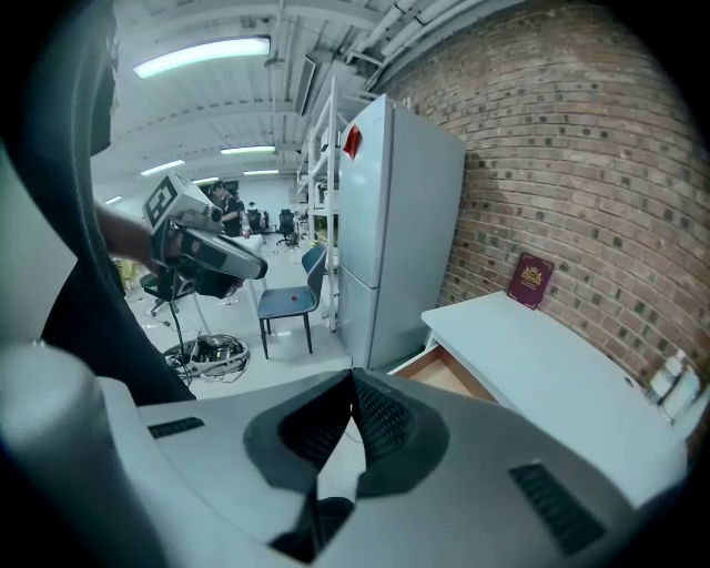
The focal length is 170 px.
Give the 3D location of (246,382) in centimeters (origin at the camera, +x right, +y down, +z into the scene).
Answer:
(-73.2, 65.5, 94.8)

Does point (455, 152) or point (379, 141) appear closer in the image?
point (379, 141)

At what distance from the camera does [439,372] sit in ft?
1.813

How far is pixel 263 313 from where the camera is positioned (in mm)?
1005

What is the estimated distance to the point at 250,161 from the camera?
11.925ft

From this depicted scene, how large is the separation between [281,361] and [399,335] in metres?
0.892

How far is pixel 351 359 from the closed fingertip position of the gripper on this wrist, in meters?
1.229

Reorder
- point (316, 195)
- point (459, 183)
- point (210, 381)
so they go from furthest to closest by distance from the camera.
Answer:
point (316, 195) → point (210, 381) → point (459, 183)

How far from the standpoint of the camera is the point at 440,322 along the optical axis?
47.7 centimetres

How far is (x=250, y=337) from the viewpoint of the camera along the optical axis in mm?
1333

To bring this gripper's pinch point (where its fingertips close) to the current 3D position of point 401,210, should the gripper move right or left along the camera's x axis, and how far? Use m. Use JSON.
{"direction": "right", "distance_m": 0.215}

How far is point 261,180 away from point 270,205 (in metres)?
0.778

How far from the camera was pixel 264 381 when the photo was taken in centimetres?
98.2

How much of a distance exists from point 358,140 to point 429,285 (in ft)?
2.893

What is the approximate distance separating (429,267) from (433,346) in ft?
1.646

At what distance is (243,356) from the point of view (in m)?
1.086

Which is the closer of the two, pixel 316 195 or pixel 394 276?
pixel 394 276

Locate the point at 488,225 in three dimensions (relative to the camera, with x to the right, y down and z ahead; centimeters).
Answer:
(71.9, -32.6, 71.7)

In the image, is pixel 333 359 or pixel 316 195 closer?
pixel 333 359

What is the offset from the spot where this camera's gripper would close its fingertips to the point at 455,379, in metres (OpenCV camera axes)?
(0.377, 0.283, 0.399)

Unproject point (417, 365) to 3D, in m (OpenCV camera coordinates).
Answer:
(0.236, 0.288, 0.559)

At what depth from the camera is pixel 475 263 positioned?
0.832 m

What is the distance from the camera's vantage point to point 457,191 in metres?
0.753

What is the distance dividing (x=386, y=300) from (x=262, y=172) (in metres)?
5.170

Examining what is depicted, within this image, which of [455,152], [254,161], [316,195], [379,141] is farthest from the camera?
[254,161]

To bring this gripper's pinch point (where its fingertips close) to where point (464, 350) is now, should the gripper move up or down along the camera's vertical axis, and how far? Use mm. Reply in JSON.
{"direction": "down", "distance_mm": 112}

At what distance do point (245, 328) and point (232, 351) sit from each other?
14.03 inches
